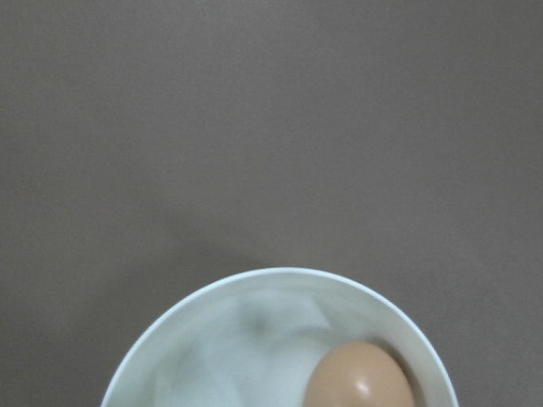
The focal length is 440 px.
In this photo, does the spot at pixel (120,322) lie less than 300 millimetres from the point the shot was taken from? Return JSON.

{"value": true}

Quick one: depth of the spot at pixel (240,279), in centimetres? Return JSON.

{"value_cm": 13.2}

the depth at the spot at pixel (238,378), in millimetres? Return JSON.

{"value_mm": 165}

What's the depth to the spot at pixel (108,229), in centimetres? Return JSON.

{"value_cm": 17.5}

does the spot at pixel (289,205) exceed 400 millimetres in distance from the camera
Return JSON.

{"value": false}

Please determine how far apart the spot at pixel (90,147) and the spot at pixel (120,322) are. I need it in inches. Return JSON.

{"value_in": 2.8}

